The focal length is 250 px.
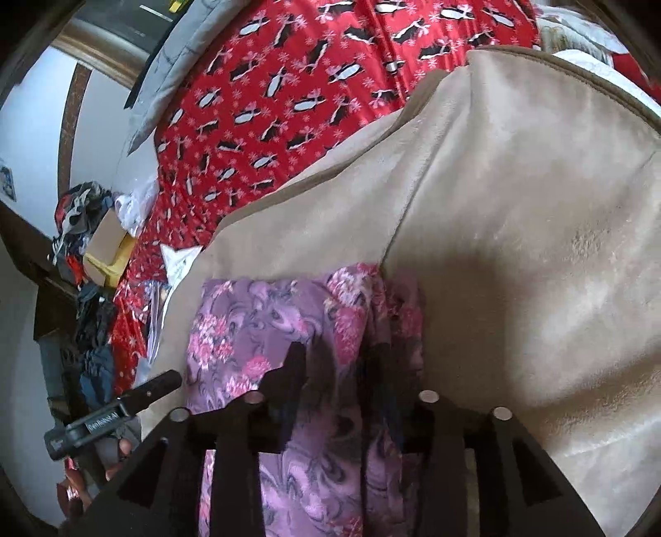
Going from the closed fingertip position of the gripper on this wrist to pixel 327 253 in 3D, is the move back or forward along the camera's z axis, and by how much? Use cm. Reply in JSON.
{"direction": "forward", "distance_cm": 8.5}

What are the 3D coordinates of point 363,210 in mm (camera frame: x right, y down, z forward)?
(24, -62, 210)

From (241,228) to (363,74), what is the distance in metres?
0.30

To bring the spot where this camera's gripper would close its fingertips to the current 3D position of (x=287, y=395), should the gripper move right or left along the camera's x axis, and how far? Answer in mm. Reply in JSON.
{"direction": "left", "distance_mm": 18}

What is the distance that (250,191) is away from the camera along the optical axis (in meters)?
0.50

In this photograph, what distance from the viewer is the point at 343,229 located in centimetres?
21.7

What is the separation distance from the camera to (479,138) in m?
0.15

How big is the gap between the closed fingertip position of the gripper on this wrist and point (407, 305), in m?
0.05

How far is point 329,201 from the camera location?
0.789 ft

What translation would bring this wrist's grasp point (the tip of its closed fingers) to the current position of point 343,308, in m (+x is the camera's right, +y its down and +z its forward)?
(0.003, -0.023, 0.002)

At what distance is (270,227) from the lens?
298 millimetres

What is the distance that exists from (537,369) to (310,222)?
22.8 cm

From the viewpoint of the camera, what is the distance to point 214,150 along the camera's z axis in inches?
15.93

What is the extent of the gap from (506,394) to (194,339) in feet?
0.81

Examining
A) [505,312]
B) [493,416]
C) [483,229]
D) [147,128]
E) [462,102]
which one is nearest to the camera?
[493,416]

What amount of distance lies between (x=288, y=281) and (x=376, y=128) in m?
0.20

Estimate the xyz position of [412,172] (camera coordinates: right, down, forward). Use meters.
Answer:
(0.059, -0.083, 0.173)

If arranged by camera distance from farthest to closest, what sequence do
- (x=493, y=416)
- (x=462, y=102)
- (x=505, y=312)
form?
(x=462, y=102) → (x=505, y=312) → (x=493, y=416)

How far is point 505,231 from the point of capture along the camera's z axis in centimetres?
12.4

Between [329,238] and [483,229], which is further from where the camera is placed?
[329,238]

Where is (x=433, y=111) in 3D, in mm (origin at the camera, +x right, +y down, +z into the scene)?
(87, -150, 174)

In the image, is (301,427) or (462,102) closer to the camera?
(301,427)

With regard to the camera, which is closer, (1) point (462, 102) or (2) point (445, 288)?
(2) point (445, 288)

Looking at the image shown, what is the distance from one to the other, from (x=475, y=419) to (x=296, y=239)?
22.4 cm

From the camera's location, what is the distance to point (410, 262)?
0.16 m

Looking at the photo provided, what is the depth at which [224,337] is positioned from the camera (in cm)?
18.6

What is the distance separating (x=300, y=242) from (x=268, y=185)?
0.994ft
